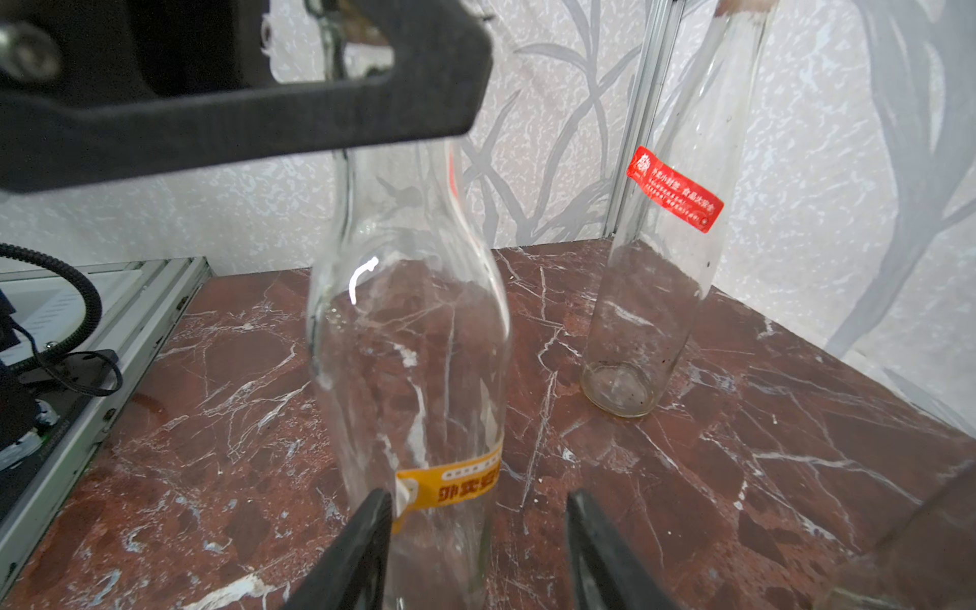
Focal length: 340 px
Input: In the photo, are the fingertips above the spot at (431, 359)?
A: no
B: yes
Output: A
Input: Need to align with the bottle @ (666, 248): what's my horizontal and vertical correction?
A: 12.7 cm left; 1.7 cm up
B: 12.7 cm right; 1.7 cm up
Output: B
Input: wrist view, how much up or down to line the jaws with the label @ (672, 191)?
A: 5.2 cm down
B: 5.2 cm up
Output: B
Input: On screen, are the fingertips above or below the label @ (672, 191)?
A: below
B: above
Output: A
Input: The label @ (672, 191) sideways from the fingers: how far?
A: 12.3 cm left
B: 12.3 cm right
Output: B
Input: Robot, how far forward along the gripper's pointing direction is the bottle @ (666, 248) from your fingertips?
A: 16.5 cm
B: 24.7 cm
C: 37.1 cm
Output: A
